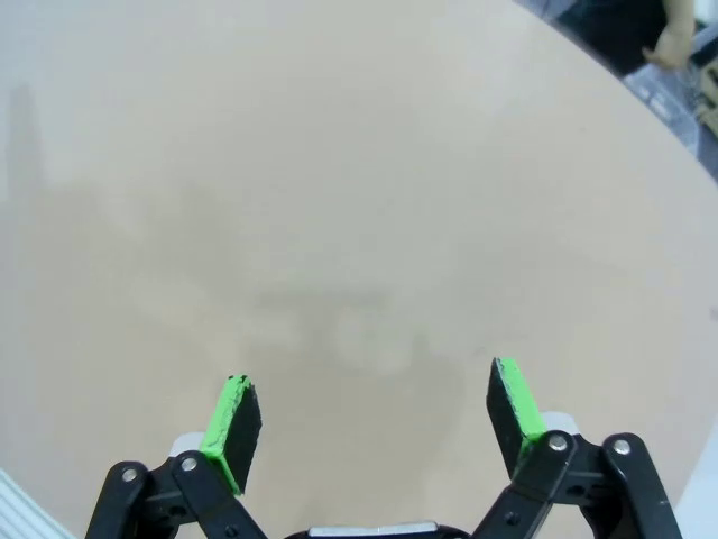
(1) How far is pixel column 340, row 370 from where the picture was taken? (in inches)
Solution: Around 10.4 inches.
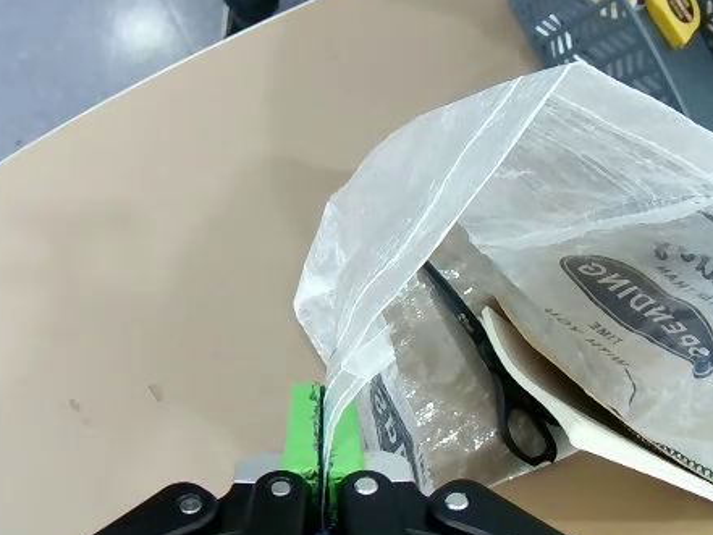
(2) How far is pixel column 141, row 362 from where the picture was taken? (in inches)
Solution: Around 14.9 inches.
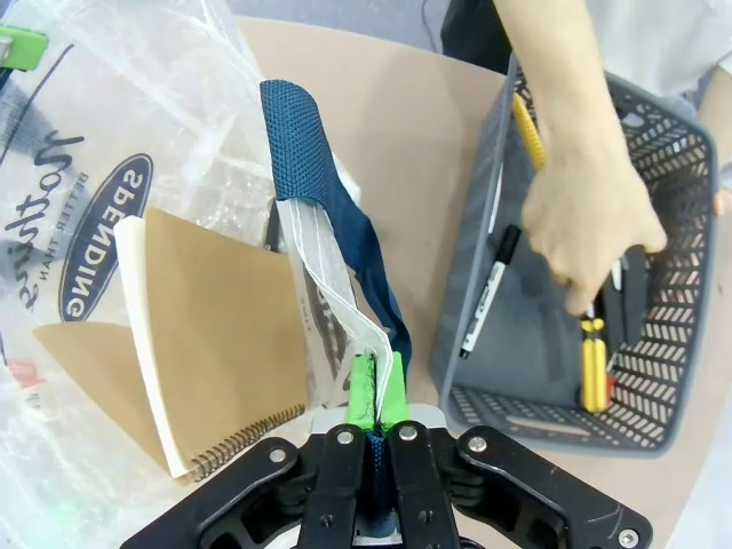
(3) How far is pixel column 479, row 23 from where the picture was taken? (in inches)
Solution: Around 16.4 inches.
